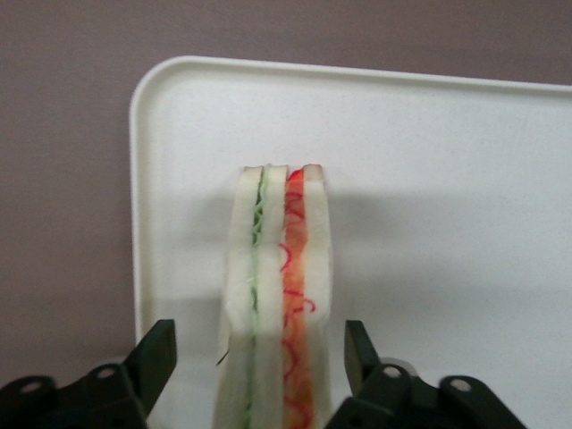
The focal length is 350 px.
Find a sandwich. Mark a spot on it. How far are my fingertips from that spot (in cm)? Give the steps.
Where the fingertips would meet: at (262, 330), depth ≈ 16.3 cm
Sandwich: at (281, 295), depth ≈ 15.4 cm
Forward = object depth − fingertip depth = 15.4 − 16.3 = -0.9 cm
Right of the fingertips ≈ 0.9 cm
Down from the fingertips ≈ -1.9 cm
Total distance = √(forward² + right² + down²) = √((-0.9)² + 0.9² + (-1.9)²) = 2.3 cm
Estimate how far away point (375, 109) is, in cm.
20.5
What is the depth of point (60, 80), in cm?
19.5
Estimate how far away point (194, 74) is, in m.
0.195
